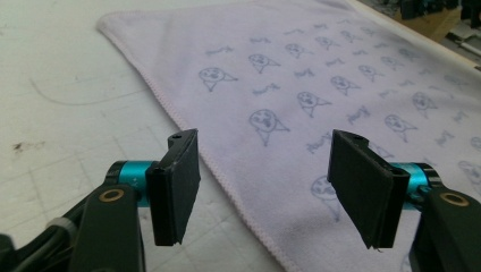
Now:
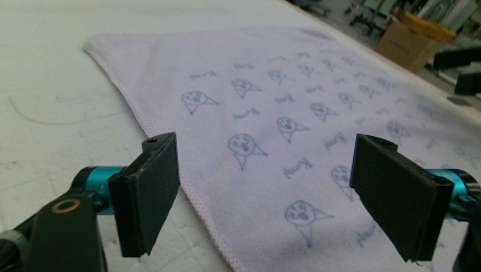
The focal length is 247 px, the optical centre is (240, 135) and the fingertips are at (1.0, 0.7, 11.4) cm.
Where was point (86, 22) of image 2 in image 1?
[97, 0]
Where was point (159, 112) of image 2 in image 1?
[177, 89]
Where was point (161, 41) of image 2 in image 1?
[174, 17]
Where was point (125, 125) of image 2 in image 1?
[145, 103]
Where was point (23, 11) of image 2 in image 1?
out of view
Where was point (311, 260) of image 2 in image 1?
[339, 233]
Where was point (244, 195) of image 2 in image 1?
[269, 171]
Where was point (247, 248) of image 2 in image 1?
[275, 223]
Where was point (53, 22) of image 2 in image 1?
[65, 1]
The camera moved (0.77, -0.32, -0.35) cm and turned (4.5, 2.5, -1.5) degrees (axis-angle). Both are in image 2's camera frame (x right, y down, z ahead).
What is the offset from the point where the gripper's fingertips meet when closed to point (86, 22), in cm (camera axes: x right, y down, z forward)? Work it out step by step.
In image 1: (97, 0)
Lens distortion: small
With the camera's turn undone = (97, 0) rotated by (-4.5, -2.5, 1.5) degrees = (92, 17)
Shift in x = 92 − 86 = 6 px, too small to triangulate
Estimated depth ≈ 24.4 cm
Right of the camera ≈ -15.4 cm
Down from the camera ≈ -11.4 cm
From the fingertips = (right, down, depth) − fingertips = (-15.4, -11.4, 24.4) − (1.0, 0.7, 11.4) = (-16.4, -12.1, 13.0) cm
Would closing now pinch that exact spot? no
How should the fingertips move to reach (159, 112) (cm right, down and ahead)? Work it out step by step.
In image 1: (177, 89)
Lens distortion: small
With the camera's turn undone = (177, 89) rotated by (-4.5, -2.5, 1.5) degrees = (167, 107)
Shift in x = 167 − 159 = 8 px, too small to triangulate
Estimated depth ≈ 18.0 cm
Right of the camera = (x − centre x) × depth ÷ focal length = (159 − 240) × 18.0 ÷ 247 = -5.9 cm
Down from the camera = (y − centre y) × depth ÷ focal length = (112 − 135) × 18.0 ÷ 247 = -1.7 cm
From the fingertips = (right, down, depth) − fingertips = (-5.9, -1.7, 18.0) − (1.0, 0.7, 11.4) = (-6.9, -2.4, 6.6) cm
Would closing now pinch that exact spot? no
